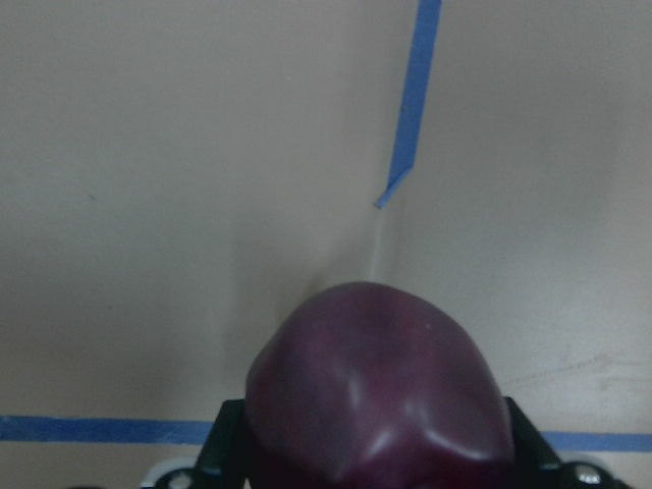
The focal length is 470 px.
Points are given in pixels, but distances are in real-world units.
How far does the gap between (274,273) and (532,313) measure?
0.391ft

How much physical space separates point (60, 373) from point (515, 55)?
22.0 cm

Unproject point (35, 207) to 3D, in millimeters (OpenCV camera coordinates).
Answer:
(-104, -14, 167)

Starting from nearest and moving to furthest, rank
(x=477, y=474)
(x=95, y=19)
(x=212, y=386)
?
(x=477, y=474)
(x=95, y=19)
(x=212, y=386)

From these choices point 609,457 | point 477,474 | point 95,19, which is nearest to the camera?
point 477,474

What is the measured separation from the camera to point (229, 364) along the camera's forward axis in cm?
18.9

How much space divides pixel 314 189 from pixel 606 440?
0.633ft

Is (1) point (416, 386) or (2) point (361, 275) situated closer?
(1) point (416, 386)

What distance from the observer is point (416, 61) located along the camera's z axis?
0.618 feet

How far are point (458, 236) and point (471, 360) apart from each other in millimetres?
52

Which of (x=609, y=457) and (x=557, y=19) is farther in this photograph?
(x=609, y=457)

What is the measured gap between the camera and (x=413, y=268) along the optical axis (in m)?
0.200

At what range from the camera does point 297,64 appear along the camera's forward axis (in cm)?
17.9

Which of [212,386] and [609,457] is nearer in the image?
[212,386]

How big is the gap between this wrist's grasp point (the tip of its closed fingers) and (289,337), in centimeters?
3.8

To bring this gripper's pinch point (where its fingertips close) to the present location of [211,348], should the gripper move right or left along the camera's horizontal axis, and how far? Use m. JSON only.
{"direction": "left", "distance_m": 0.059}

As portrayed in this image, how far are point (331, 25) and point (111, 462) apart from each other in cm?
18.9

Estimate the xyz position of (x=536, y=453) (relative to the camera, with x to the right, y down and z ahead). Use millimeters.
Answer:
(51, 51, 115)

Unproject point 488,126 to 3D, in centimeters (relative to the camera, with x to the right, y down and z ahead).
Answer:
(6.7, -5.0, 19.9)

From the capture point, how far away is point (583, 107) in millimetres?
207

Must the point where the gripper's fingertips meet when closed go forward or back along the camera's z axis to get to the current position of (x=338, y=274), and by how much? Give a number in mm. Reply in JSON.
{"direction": "forward", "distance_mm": 33}

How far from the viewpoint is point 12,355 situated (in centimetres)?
17.2

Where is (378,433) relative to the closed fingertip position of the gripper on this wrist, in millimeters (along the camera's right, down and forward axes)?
(2, -4, -25)

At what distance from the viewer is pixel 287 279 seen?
189mm

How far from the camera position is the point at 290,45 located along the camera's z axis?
17.7 centimetres

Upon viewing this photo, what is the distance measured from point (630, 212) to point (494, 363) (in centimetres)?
9.5

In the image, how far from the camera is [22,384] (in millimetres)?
174
